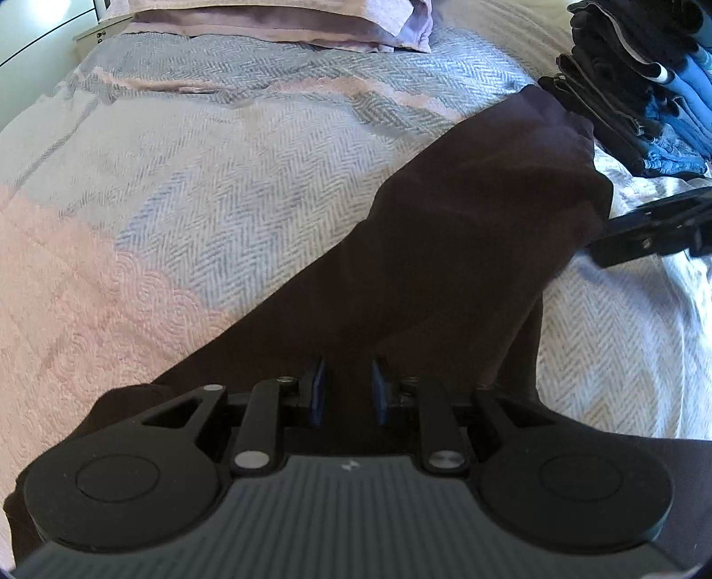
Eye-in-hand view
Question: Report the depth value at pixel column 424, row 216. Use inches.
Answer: 8

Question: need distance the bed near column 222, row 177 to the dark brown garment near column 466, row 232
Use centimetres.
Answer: 18

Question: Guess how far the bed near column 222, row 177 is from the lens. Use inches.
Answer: 9

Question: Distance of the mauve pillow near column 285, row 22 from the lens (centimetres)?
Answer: 38

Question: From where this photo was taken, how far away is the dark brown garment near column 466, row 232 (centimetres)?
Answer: 18

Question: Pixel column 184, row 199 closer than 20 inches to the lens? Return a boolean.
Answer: true

